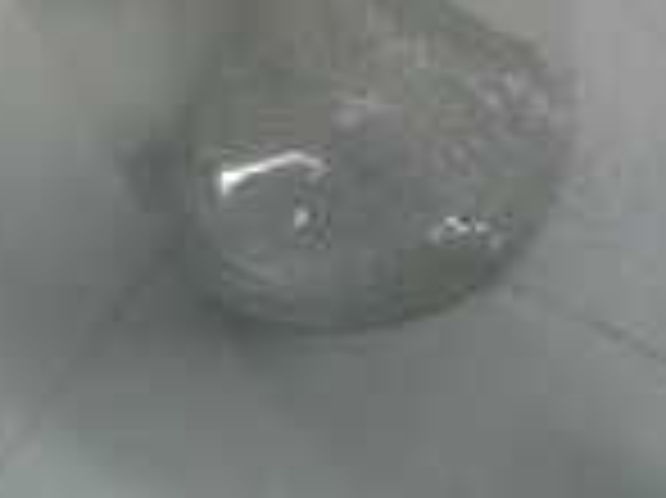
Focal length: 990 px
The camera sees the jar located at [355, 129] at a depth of 17.5 centimeters.
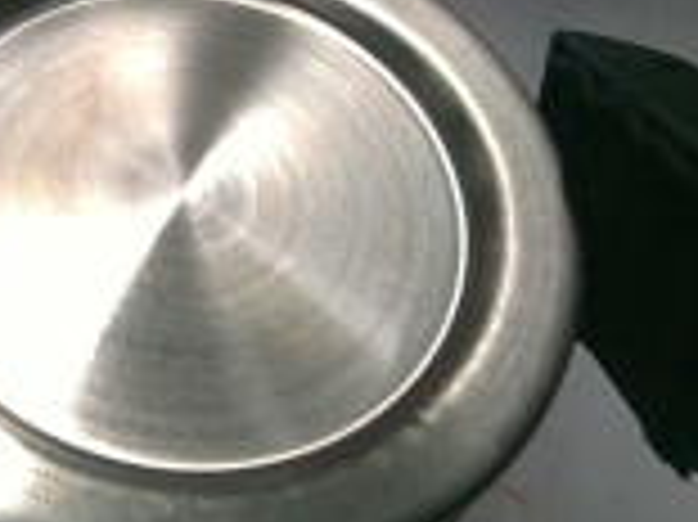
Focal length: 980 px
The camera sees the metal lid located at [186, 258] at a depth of 8.5 centimeters.
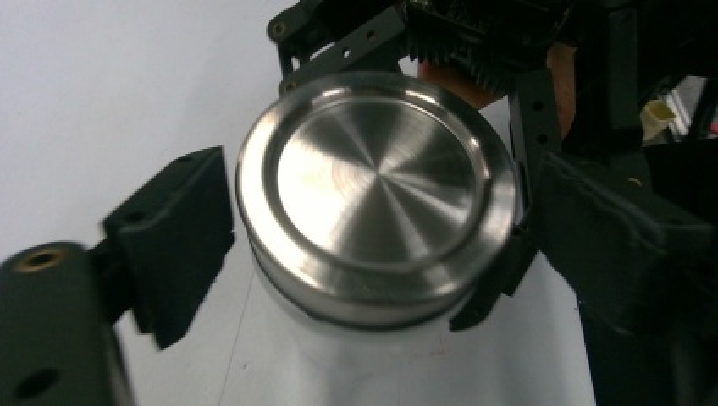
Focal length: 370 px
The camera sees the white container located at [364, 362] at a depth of 20.3 centimeters.
